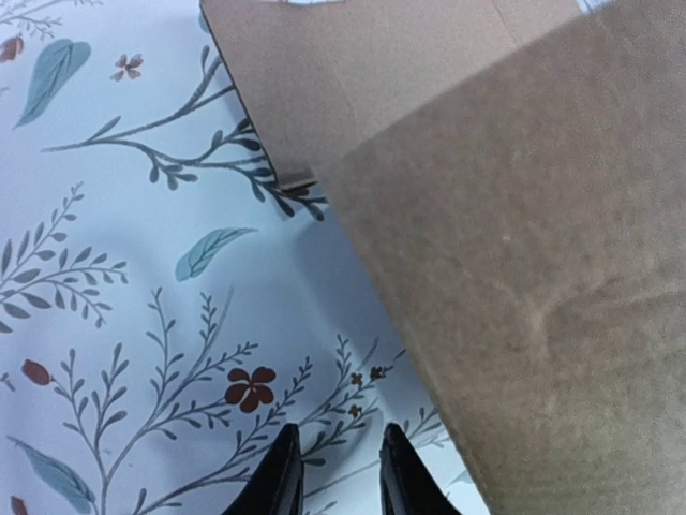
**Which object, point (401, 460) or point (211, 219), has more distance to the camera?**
Checking point (401, 460) against point (211, 219), the farther from the camera turns out to be point (211, 219).

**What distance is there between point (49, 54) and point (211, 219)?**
A straight line from point (49, 54) to point (211, 219) would be 82 mm long.

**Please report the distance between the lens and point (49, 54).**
Looking through the camera, point (49, 54) is about 80 mm away.

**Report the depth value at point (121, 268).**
Along the camera's viewing axis, point (121, 268) is 85 mm out.

